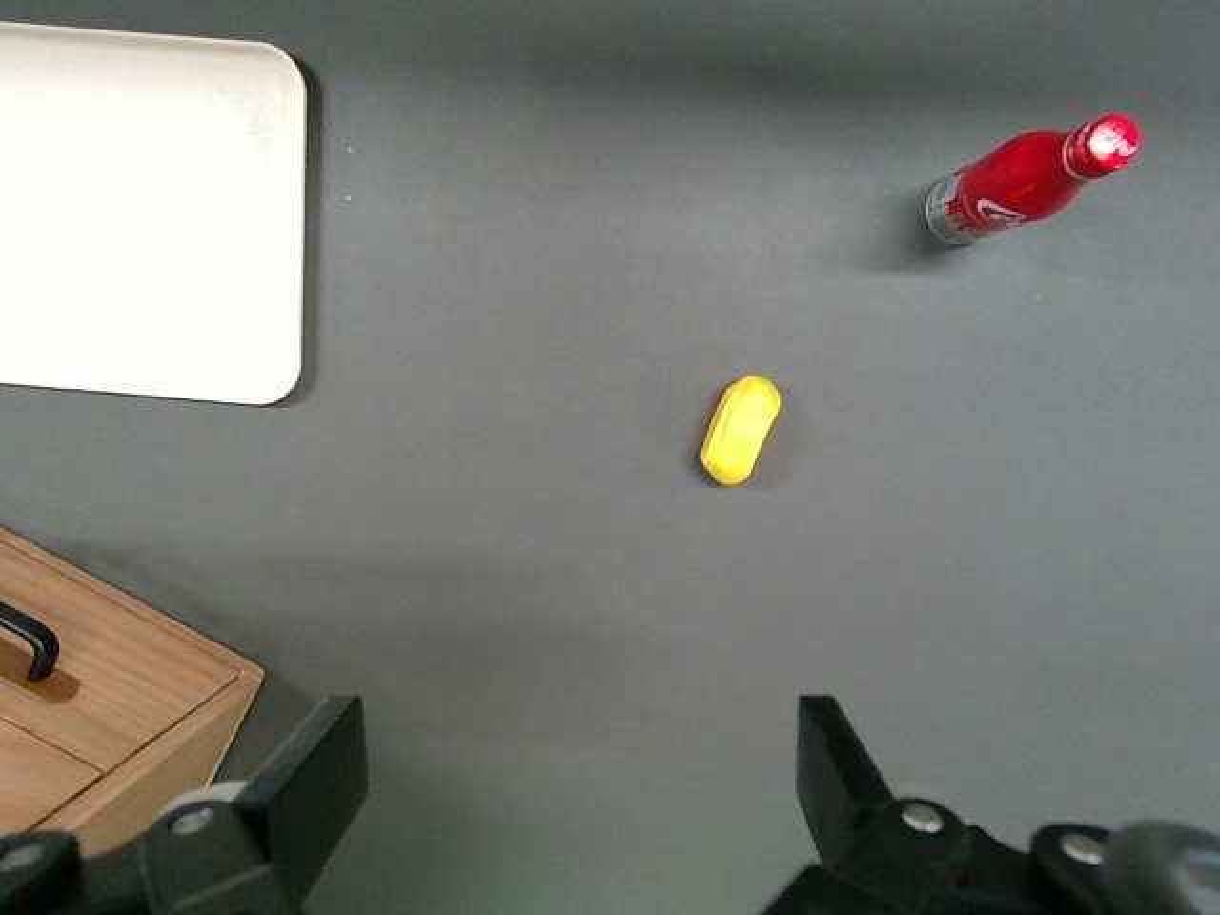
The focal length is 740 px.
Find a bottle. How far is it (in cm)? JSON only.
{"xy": [1022, 182], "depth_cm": 41.8}
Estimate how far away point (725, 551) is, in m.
0.577
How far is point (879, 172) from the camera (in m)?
0.536
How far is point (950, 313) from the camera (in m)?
0.549
